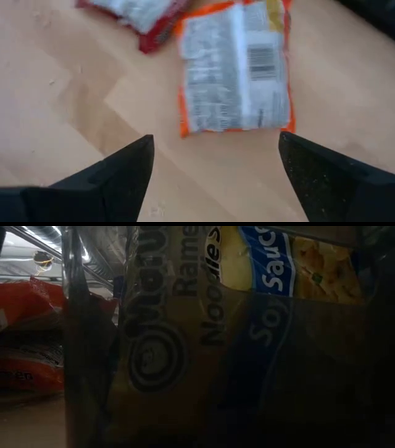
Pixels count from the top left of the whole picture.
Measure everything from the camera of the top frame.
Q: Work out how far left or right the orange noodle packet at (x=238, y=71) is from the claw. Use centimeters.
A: Maybe 2.6 cm right.
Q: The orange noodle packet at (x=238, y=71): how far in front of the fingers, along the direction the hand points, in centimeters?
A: 8.0 cm.
